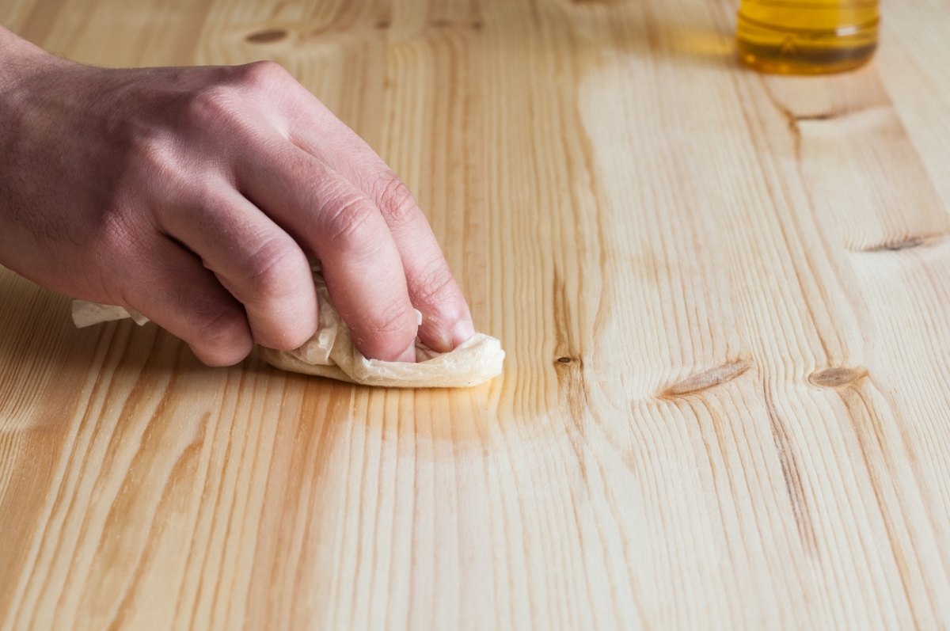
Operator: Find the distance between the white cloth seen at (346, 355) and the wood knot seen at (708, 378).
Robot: 131 millimetres.
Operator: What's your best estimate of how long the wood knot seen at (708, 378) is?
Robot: 35 millimetres.
